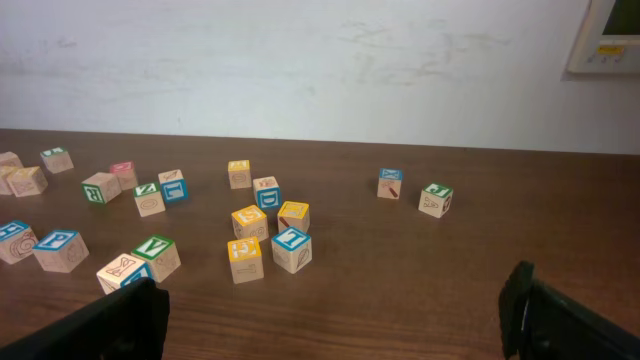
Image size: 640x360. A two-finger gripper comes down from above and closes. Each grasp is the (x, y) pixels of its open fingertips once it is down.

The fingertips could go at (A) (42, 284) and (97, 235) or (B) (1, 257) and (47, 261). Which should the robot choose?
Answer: A

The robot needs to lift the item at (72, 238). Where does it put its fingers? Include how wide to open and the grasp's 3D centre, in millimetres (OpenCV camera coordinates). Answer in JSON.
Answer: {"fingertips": [[25, 284], [97, 235]], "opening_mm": 79, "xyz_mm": [-269, 84, 343]}

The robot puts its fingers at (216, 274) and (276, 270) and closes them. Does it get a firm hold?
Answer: Yes

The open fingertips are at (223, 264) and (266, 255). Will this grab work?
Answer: Yes

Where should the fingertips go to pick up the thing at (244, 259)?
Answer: [[224, 259], [269, 276]]

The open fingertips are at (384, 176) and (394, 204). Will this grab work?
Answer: Yes

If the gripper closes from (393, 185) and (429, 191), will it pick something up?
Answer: No

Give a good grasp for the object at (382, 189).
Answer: [[371, 186], [407, 191]]

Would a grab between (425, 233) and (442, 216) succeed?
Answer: No

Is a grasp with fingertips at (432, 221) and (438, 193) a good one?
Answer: Yes

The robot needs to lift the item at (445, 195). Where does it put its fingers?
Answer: [[409, 198], [454, 219]]

